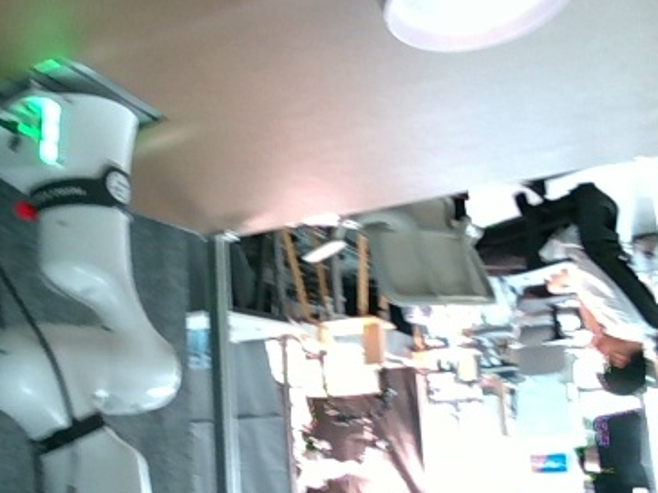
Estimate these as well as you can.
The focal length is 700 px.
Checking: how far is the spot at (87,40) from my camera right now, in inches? I'd say 30.4 inches.
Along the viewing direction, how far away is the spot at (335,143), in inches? That's 44.8 inches.
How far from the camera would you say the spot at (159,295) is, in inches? 58.7 inches.
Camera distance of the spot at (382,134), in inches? Maybe 44.3 inches.
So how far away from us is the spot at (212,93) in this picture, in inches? Its depth is about 36.4 inches.
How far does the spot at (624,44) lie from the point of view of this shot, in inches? Roughly 36.4 inches from the viewpoint.
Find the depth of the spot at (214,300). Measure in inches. Depth: 61.5 inches.
